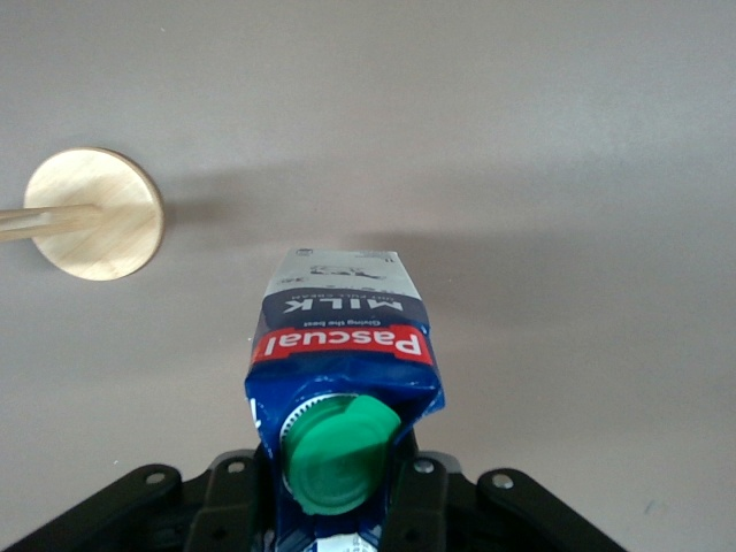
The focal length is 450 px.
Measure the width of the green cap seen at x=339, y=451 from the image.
2.8 cm
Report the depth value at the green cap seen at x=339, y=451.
11.9 cm
